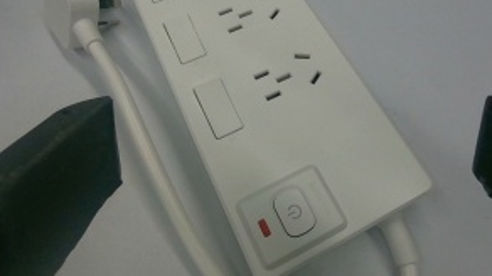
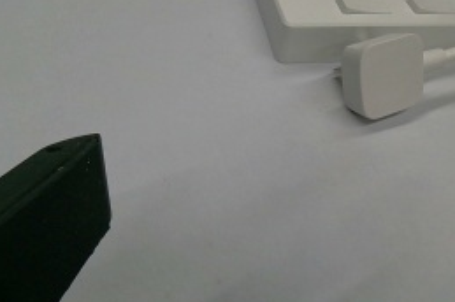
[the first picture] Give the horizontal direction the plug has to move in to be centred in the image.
right

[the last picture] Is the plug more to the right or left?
right

